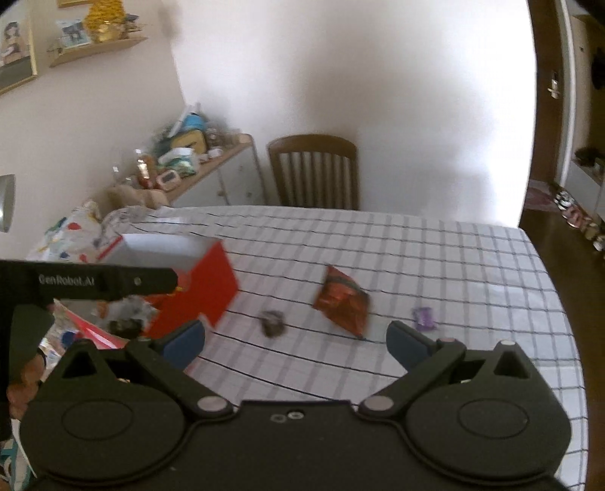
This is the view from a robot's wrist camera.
Operator: Distance, the small dark round snack near 272,323 to the orange-red snack bag near 342,302? Answer in inches.
Robot: 3.9 inches
Operator: how far away is the orange-red snack bag near 342,302 from the camera in this shot
Answer in inches.
Robot: 13.2 inches
Operator: Which of the small dark round snack near 272,323 and the spot at pixel 307,409 is at the greater distance from the camera?
Robot: The small dark round snack near 272,323
Operator: Need the closer of the spot at pixel 474,189 and the red-and-white box near 212,291 to the camera.
Robot: The red-and-white box near 212,291
Operator: Along the viewing direction, how far away is the small purple wrapped sweet near 423,318? Answer in inches.
Robot: 13.7 inches
Operator: What's the camera depth reading for the spot at pixel 252,360? Answer in inches.
Robot: 13.9 inches
Operator: What is the distance between the camera and the spot at pixel 513,209? Answer in inches.
Robot: 38.2 inches
